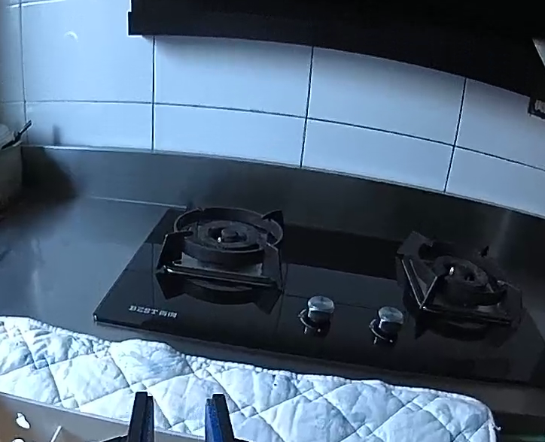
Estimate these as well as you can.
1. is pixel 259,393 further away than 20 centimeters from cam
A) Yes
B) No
A) Yes
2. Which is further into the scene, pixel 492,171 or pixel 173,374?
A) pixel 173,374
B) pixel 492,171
B) pixel 492,171
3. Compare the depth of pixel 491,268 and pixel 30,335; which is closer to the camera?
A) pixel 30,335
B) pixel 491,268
A) pixel 30,335
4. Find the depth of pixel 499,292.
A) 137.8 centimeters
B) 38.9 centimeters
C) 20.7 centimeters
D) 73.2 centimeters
D) 73.2 centimeters
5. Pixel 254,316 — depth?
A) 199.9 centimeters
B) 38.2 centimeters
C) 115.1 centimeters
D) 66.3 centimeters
D) 66.3 centimeters
